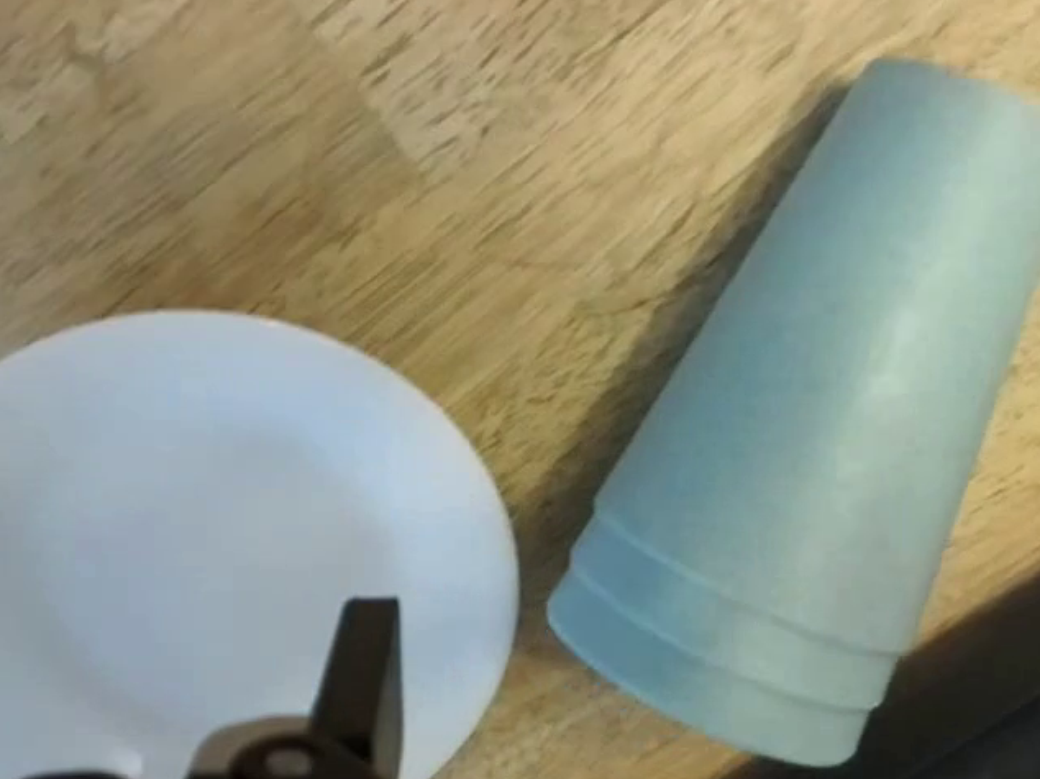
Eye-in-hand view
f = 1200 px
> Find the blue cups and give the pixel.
822,405
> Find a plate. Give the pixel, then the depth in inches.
194,533, 13 inches
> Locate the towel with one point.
Towel not visible
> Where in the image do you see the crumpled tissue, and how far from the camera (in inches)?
No crumpled tissue in this image
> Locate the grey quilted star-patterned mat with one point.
Not visible
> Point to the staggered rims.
720,651
